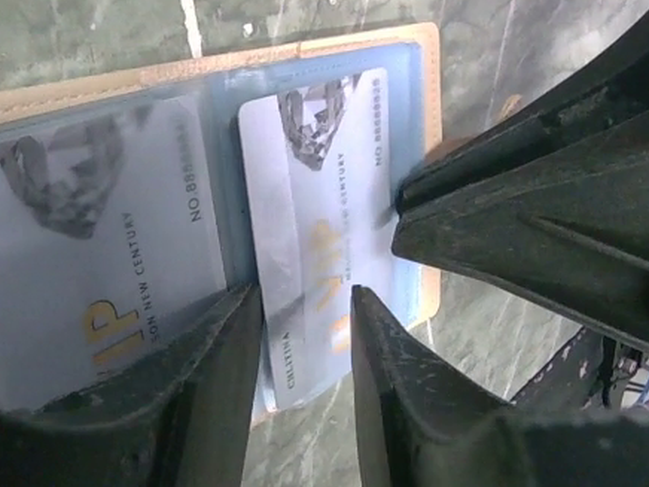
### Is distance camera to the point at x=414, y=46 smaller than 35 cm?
Yes.

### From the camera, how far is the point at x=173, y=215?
13.1 cm.

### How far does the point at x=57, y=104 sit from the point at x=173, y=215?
3.3 cm.

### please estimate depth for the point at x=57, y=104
11.2 cm.

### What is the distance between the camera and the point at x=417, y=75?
17.3 cm.

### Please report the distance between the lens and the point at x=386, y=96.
16.3 cm.

